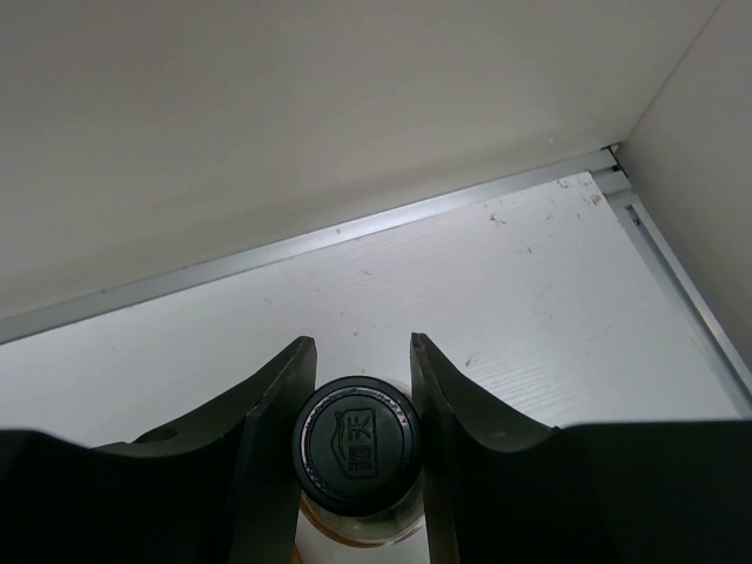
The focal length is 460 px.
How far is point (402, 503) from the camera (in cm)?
10.9
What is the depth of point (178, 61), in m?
0.253
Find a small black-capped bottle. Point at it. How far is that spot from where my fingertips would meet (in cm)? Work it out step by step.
Where the fingertips would meet: pixel (362, 346), depth: about 14.9 cm
Small black-capped bottle: pixel (356, 437), depth: about 10.4 cm
Forward = object depth - fingertip depth = 10.4 - 14.9 = -4.5 cm
Right of the fingertips: about 0.0 cm
Down from the fingertips: about 1.5 cm
Total distance = sqrt(forward^2 + right^2 + down^2) = sqrt((-4.5)^2 + 0.0^2 + 1.5^2) = 4.7 cm
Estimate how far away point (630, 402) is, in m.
0.366
